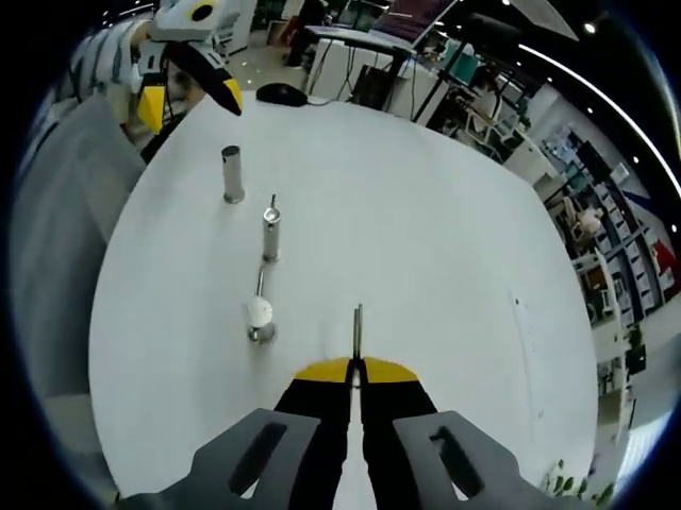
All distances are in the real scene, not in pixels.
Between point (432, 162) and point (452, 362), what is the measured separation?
37.6 cm

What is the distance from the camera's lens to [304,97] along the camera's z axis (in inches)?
14.45

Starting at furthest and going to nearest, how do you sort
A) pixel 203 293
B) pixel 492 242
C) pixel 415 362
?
pixel 492 242
pixel 415 362
pixel 203 293

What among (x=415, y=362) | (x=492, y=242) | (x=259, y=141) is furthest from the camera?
(x=492, y=242)

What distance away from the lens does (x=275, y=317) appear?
0.184 meters

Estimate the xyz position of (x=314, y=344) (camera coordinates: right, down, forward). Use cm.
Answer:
(-3.2, 7.4, 18.4)

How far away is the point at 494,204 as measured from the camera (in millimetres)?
430

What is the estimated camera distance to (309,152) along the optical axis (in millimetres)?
303

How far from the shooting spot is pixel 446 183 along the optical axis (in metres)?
0.387

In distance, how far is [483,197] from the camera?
425mm

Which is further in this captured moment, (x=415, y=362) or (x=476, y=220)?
(x=476, y=220)

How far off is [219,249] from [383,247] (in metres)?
0.179

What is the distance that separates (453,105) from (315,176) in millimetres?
2259

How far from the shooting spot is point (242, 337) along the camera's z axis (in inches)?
6.53

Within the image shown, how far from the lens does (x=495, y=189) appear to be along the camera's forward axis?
1.573 feet

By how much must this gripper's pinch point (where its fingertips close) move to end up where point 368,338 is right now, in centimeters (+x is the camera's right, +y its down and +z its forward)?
(1.2, 1.2, 7.7)

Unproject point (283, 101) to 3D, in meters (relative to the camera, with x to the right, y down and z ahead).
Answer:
(-0.135, -0.314, 0.352)

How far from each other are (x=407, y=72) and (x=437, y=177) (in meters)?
1.755

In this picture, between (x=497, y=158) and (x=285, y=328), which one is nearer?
(x=285, y=328)

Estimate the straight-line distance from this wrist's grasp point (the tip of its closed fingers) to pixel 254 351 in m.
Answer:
0.094

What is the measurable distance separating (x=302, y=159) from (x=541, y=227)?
70.3 centimetres

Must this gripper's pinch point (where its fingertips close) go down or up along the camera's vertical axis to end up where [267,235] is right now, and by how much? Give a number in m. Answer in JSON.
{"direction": "up", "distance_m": 0.081}

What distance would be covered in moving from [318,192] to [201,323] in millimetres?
198

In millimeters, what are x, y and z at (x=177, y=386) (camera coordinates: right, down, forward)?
(-146, 106, 123)

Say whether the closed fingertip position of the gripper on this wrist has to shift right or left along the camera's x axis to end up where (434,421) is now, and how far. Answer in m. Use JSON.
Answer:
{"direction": "right", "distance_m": 0.020}

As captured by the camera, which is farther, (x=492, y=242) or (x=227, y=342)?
(x=492, y=242)

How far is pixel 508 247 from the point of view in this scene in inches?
14.47
